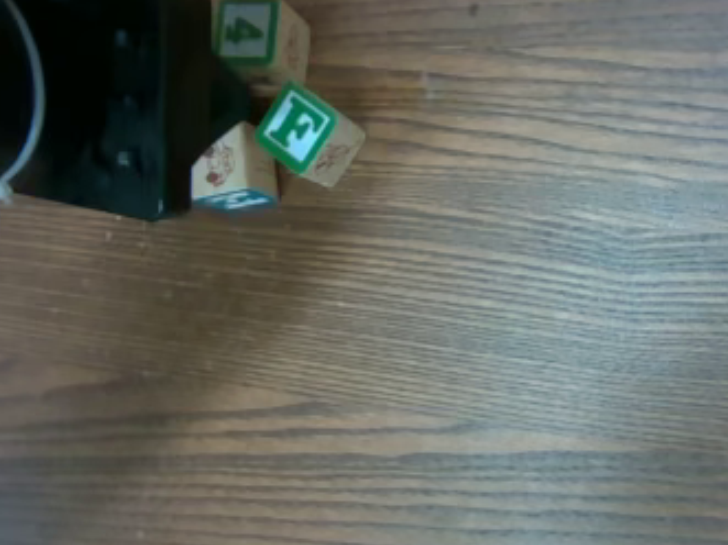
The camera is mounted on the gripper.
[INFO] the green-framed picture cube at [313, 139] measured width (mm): 39
